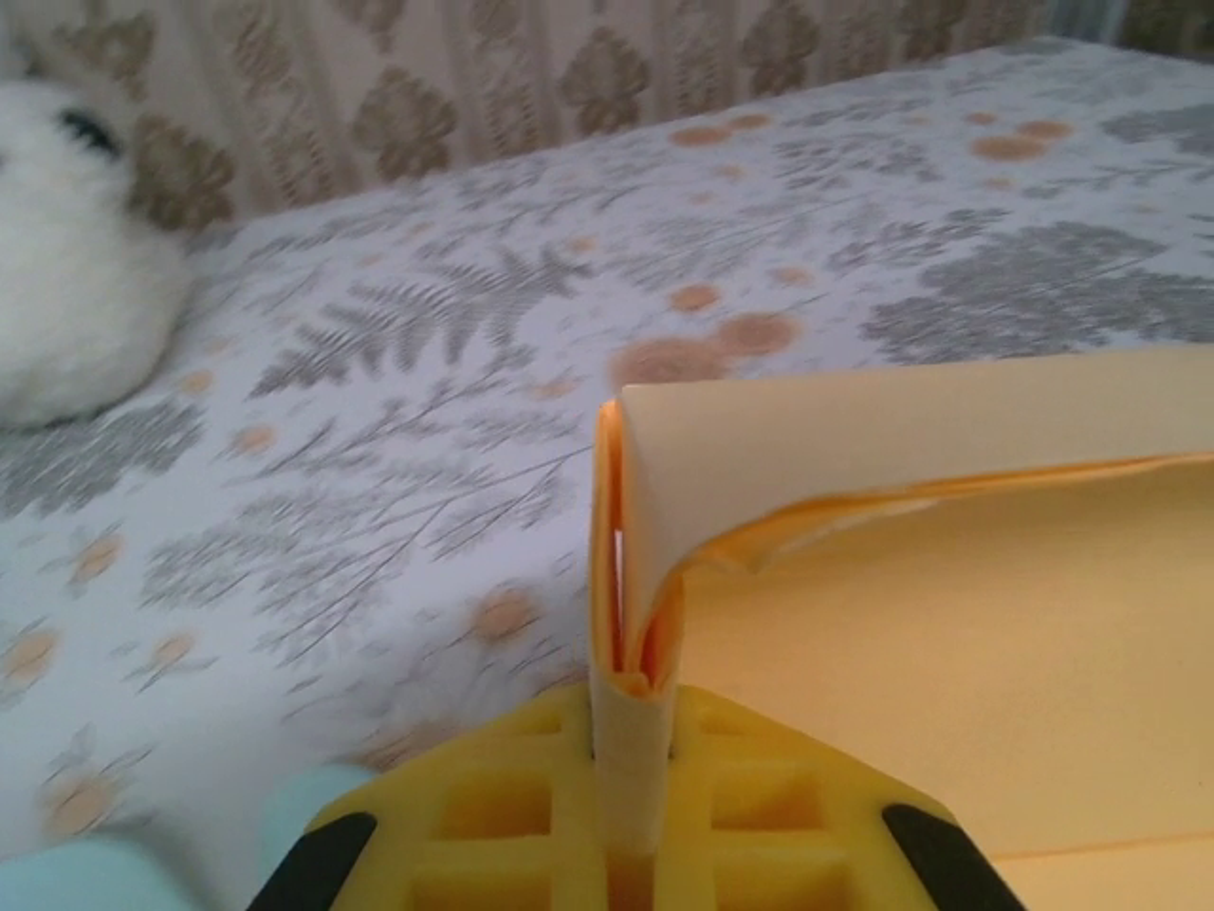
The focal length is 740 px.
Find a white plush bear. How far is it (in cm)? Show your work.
Pixel: (95, 285)
Opposite edges: (95, 116), (95, 410)
Span in pixels = 410 - 116 = 294 px
True span ≈ 10.9 cm
Distance from the camera = focal length * true span / span in pixels = 740 * 10.9 / 294 = 27.4 cm
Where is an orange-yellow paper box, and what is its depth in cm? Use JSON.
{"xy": [938, 568], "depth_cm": 9.8}
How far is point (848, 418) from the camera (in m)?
0.073
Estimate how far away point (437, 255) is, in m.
0.375
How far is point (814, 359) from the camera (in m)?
0.274
